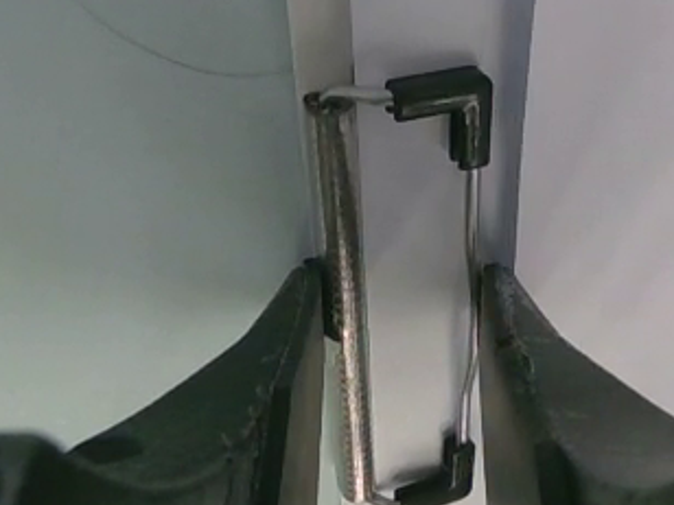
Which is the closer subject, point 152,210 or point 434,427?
point 152,210

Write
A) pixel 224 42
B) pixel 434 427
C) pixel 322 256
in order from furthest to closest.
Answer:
pixel 434 427
pixel 322 256
pixel 224 42

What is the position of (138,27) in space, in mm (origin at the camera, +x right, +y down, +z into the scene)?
(-27, -30, 115)

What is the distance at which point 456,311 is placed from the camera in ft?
0.510

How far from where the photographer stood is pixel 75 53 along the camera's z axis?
11.5 centimetres

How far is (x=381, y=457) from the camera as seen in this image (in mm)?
171

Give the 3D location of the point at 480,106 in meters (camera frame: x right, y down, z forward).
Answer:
(0.021, -0.022, 0.127)

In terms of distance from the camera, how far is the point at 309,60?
0.122 meters

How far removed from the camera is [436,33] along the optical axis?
123mm

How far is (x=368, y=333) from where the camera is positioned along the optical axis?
6.03 inches

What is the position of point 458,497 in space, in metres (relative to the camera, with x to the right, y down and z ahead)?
(0.025, 0.049, 0.178)

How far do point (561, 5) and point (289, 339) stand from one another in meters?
0.063

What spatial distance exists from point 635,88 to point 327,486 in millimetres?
98

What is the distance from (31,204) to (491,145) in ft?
0.230

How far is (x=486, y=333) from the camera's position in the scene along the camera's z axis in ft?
0.398

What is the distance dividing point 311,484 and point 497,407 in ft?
0.082

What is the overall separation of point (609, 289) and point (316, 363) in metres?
0.076

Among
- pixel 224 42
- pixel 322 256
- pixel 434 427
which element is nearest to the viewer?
pixel 224 42

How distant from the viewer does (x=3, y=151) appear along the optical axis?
0.121 metres

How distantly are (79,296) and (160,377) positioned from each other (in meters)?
0.021

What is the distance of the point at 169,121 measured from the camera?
12.4 cm

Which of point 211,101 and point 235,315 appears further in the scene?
point 235,315
